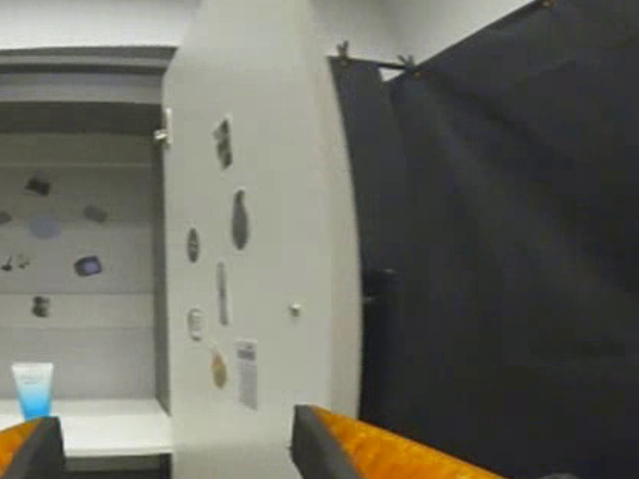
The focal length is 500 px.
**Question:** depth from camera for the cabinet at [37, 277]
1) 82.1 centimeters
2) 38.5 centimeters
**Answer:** 1

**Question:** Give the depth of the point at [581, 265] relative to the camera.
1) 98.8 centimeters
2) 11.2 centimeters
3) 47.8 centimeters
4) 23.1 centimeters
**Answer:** 1

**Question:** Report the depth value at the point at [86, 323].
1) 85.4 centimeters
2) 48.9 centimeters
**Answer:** 1

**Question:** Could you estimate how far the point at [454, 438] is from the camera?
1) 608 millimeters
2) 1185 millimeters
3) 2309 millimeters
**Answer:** 2

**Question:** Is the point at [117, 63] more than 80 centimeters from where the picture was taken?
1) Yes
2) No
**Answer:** 2

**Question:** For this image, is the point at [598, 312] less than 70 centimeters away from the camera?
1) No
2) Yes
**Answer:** 1

